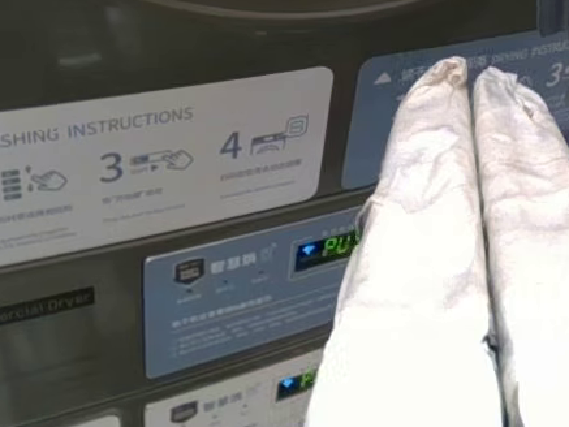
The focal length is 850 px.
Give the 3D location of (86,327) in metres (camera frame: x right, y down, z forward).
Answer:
(-0.111, 0.064, 0.517)

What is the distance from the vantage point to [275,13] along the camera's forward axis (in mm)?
442

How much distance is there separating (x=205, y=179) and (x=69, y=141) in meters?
0.080

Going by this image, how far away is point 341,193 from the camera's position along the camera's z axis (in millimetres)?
539

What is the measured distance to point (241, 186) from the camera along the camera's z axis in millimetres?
498

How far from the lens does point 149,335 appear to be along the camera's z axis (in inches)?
21.38

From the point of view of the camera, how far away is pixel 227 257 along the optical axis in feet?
1.731

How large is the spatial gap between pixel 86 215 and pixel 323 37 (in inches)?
6.13

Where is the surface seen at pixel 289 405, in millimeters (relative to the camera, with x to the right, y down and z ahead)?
(6, 143, 661)

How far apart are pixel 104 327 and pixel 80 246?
0.067 meters

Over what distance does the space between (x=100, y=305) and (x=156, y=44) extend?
166 millimetres

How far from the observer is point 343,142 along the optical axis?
0.510 m

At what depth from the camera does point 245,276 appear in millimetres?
545

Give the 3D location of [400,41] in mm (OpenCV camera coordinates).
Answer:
(67, -99, 483)

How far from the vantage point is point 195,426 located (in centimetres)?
62.7

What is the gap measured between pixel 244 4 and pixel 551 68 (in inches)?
8.77

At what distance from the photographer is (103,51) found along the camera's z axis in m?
0.410
